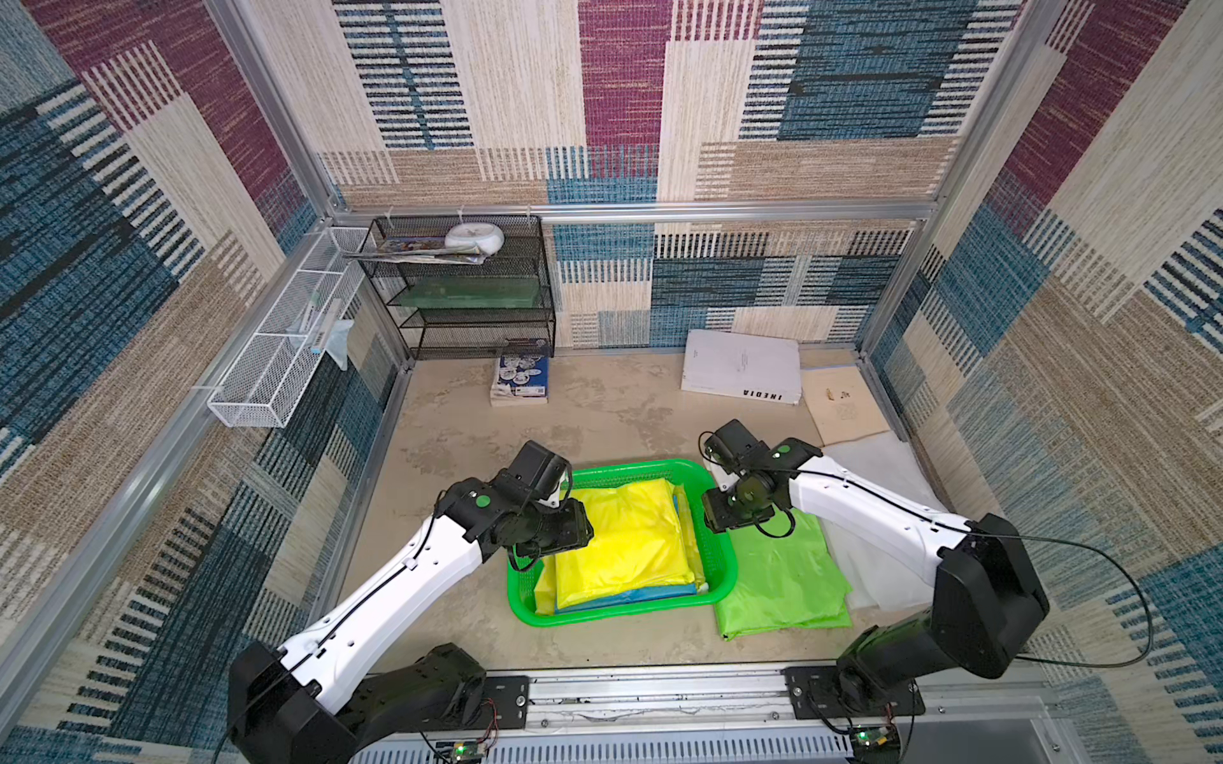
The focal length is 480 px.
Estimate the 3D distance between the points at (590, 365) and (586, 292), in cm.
18.3
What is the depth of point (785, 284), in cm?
113.4
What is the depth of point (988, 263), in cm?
85.4
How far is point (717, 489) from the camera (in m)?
0.776
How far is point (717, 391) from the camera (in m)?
1.131
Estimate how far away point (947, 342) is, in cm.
97.0
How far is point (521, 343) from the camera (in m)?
1.199
